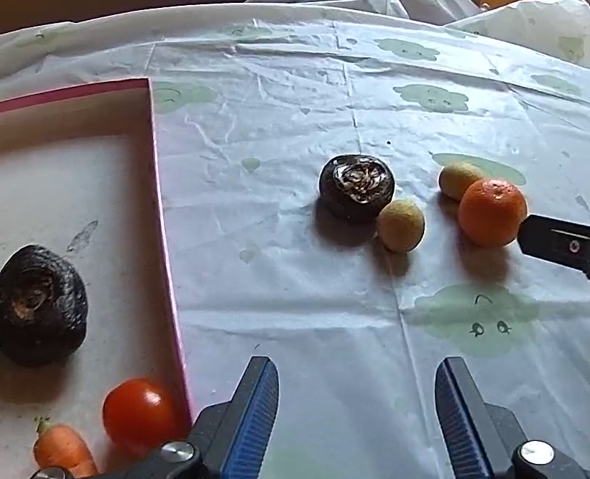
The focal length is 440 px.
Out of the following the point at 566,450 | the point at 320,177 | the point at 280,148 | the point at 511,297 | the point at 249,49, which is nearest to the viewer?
the point at 566,450

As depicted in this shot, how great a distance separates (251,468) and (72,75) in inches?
13.71

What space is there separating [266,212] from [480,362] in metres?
0.134

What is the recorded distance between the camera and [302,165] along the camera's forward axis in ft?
0.890

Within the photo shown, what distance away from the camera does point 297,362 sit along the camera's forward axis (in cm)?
18.1

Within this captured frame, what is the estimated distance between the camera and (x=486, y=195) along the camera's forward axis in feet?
0.726

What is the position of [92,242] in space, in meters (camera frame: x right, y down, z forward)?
(-0.105, 0.001, 0.211)

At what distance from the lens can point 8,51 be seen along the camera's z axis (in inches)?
13.20

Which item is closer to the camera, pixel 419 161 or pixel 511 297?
pixel 511 297

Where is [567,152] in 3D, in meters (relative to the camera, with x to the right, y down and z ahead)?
(0.230, -0.077, 0.321)

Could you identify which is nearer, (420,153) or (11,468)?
(11,468)

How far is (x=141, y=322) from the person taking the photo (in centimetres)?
18.3

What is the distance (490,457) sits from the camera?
2.79 inches

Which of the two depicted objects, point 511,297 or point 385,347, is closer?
point 385,347

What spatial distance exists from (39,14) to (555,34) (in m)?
1.331

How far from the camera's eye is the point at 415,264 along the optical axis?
0.223m

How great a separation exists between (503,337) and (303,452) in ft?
0.367

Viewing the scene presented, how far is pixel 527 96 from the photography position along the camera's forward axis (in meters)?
0.378

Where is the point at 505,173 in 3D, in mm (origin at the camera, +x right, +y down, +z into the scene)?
(149, -48, 288)

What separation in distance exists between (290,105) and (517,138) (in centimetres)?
18.6

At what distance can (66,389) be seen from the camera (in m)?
0.157

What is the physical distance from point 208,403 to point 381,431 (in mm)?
69

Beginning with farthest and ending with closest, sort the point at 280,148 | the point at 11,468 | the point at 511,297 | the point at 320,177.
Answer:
1. the point at 280,148
2. the point at 320,177
3. the point at 511,297
4. the point at 11,468
